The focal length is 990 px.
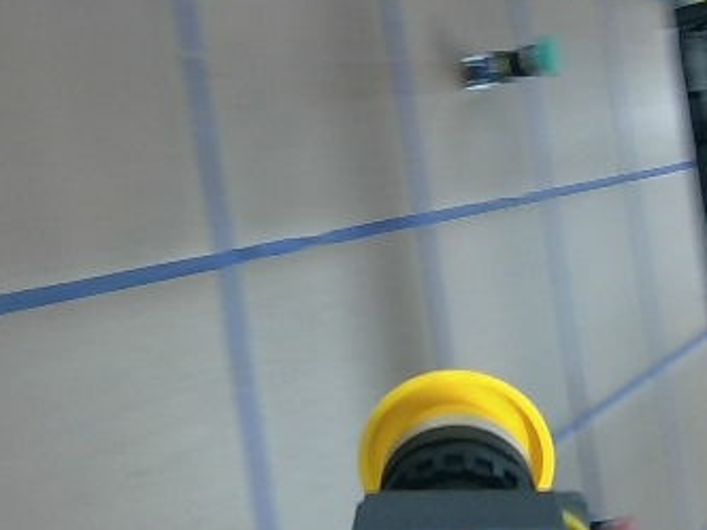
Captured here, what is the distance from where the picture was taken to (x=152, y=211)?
0.60 m

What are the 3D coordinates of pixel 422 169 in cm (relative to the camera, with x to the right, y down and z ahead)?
(5.9, -8.2, 84.2)

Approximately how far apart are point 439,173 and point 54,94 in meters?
0.40

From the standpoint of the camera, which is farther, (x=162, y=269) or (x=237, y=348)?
(x=237, y=348)

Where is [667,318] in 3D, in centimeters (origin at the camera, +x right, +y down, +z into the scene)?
(40.6, 6.9, 126.8)

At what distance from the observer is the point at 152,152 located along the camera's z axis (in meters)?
0.60

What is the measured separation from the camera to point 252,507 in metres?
0.64

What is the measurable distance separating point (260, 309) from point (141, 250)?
0.11 m

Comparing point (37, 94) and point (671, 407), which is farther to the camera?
point (671, 407)

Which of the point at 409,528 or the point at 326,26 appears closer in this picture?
the point at 409,528

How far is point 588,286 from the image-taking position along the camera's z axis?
3.568ft

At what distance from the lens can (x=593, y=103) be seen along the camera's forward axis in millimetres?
1146

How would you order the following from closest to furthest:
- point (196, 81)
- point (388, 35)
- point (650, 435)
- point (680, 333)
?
point (196, 81), point (388, 35), point (650, 435), point (680, 333)

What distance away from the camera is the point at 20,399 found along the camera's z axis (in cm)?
51.2

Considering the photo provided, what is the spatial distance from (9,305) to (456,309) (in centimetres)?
44.1

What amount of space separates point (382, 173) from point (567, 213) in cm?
34.0

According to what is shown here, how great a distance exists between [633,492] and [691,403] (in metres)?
0.23

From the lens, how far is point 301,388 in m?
0.69

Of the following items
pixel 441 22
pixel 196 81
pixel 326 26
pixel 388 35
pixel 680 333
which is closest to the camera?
pixel 196 81

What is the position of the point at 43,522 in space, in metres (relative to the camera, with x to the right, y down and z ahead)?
(-0.160, 0.133, 0.515)

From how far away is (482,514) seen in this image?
0.15 metres

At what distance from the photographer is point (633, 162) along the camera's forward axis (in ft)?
4.04

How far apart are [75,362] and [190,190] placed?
139mm
